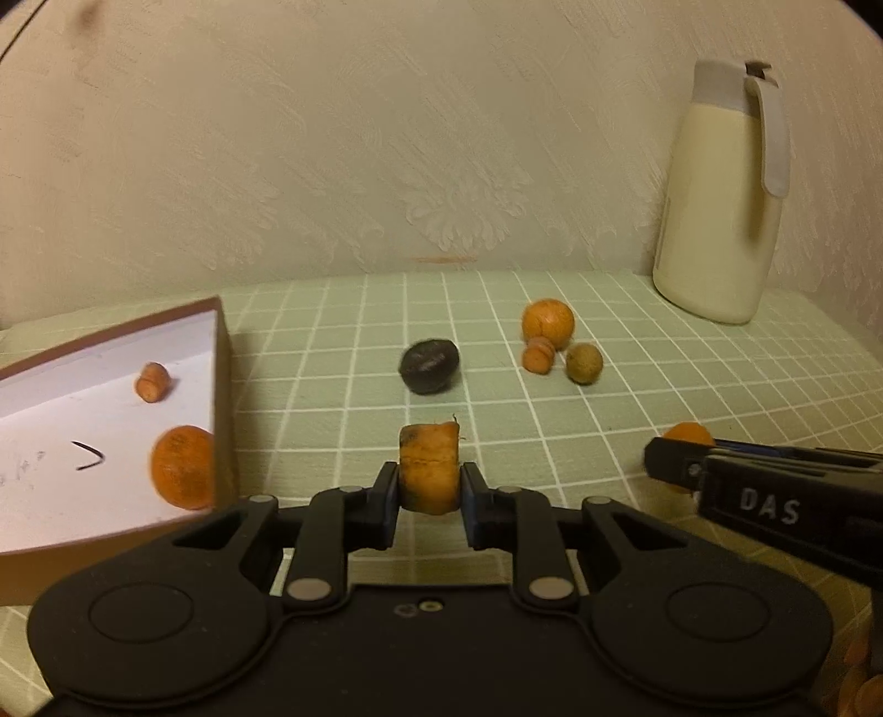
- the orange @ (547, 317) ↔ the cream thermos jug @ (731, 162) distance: 24 centimeters
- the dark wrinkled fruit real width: 4 centimeters
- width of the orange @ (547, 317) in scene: 4 centimeters
